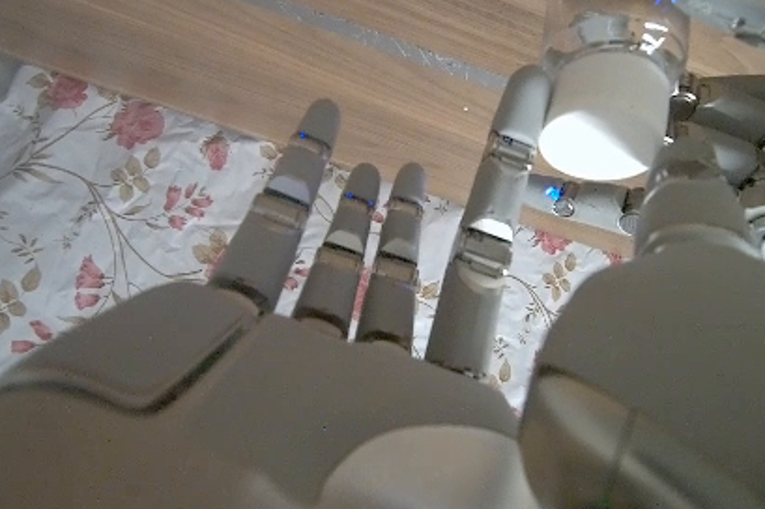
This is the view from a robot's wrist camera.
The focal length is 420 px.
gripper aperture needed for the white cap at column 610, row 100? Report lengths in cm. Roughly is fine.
4 centimetres
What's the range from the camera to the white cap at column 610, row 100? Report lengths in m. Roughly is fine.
0.14 metres
